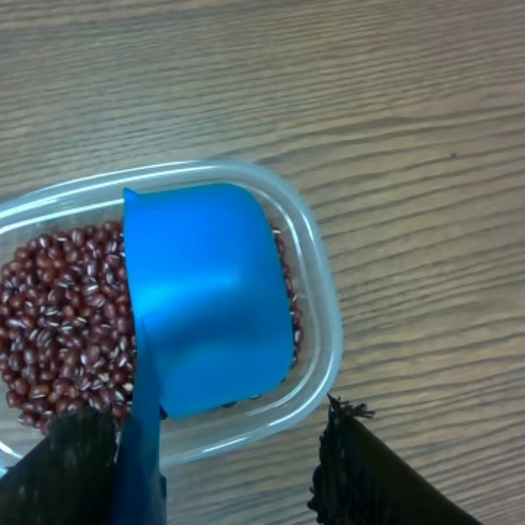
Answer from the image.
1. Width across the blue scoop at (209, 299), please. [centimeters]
4.9 cm
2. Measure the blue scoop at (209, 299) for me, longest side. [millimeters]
76 mm
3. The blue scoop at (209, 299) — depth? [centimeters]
14.5 cm
